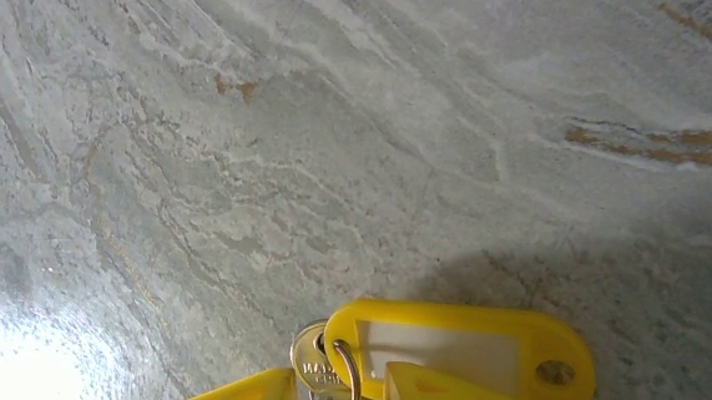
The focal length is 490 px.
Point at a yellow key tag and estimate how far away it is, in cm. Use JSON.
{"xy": [521, 354], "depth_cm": 8.2}
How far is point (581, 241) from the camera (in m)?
0.081
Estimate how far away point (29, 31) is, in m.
0.139
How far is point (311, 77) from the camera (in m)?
0.100
